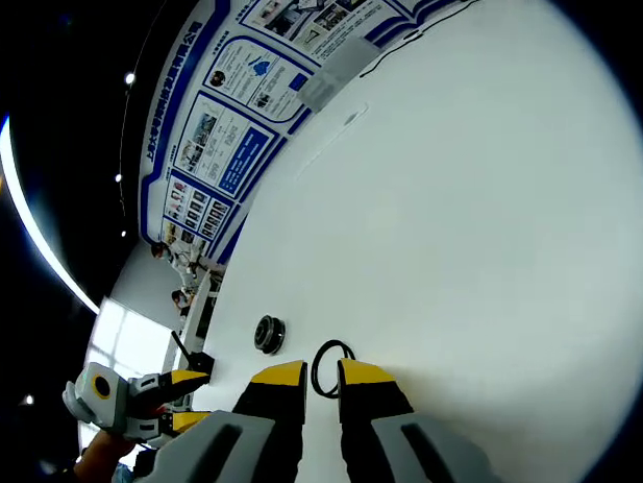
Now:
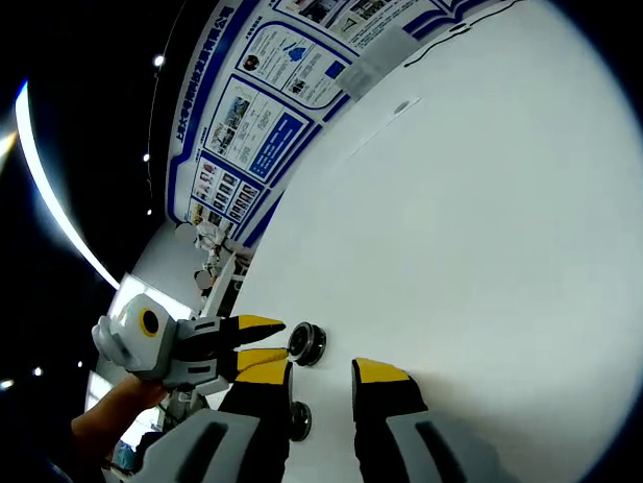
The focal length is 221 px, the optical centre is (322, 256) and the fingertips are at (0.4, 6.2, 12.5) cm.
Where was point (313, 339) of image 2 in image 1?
[273, 329]
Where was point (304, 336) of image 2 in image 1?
[266, 327]
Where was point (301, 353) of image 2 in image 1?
[264, 341]
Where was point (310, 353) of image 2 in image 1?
[271, 341]
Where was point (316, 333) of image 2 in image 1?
[275, 323]
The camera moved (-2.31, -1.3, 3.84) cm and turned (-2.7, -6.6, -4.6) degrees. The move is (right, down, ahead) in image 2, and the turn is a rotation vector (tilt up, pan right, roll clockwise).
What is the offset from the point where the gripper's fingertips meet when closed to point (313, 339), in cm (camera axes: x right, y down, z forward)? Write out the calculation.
In image 1: (273, 329)
Lens distortion: small
Corrected for the turn = (273, 329) rotated by (2.7, 6.6, 4.6) degrees = (295, 313)
Disparity in y = 313 − 339 = -26 px
Pixels from centre = 313 − 256 = 57 px
Depth = (focal length × move down − pixels from centre × move ahead) ÷ disparity = (221 × (-1.3) − 57 × 3.84) ÷ (-26) = (-287.3 − 218.88) ÷ (-26) = -506.18 ÷ (-26) = 19.5 cm
Right of the camera ≈ -0.8 cm
Down from the camera ≈ 7.7 cm
From the fingertips = (right, down, depth) − fingertips = (-0.8, 7.7, 19.5) − (0.4, 6.2, 12.5) = (-1.2, 1.5, 7.0) cm
Is that point where the fingertips would close? no
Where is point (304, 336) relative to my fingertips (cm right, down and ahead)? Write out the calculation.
In image 1: (266, 327)
Lens distortion: small
Corrected for the turn = (266, 327) rotated by (2.7, 6.6, 4.6) degrees = (288, 311)
Disparity in y = 311 − 336 = -25 px
Pixels from centre = 311 − 256 = 55 px
Depth = (focal length × move down − pixels from centre × move ahead) ÷ disparity = (221 × (-1.3) − 55 × 3.84) ÷ (-25) = (-287.3 − 211.2) ÷ (-25) = -498.5 ÷ (-25) = 19.9 cm
Right of the camera ≈ -1.6 cm
Down from the camera ≈ 7.5 cm
From the fingertips = (right, down, depth) − fingertips = (-1.6, 7.5, 19.9) − (0.4, 6.2, 12.5) = (-2.0, 1.3, 7.4) cm
Is that point where the fingertips would close? no
